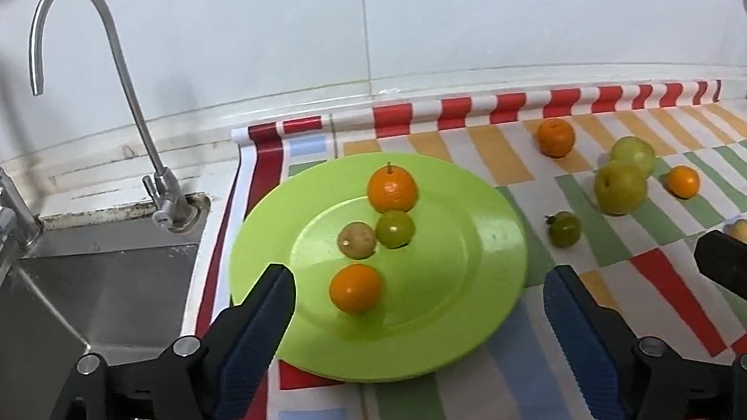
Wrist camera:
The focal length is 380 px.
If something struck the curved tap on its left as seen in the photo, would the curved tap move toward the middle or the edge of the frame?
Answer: the middle
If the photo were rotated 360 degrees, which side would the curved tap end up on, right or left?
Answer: left
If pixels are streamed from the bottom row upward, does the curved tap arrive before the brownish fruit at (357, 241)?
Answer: no
